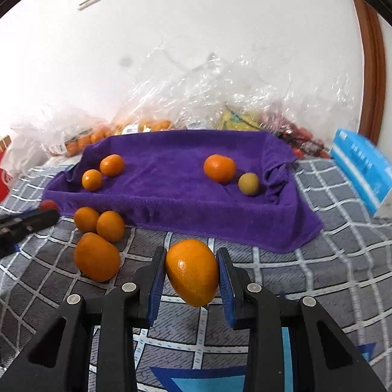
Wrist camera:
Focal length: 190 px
I need to know which is nearer the camera, the spot at x=86, y=147 or the checkered blanket near x=338, y=271.
(A) the checkered blanket near x=338, y=271
(B) the spot at x=86, y=147
(A) the checkered blanket near x=338, y=271
From where the camera is, is the large orange near x=191, y=271 the more distant one compared to the spot at x=267, y=84?
(A) No
(B) Yes
(A) No
Guess how far the spot at x=264, y=149 is from the lens.
(A) 386 mm
(B) 195 mm
(C) 274 mm
(C) 274 mm
In this picture, how far from the camera is the spot at x=242, y=170?
(A) 267 mm
(B) 516 mm
(A) 267 mm
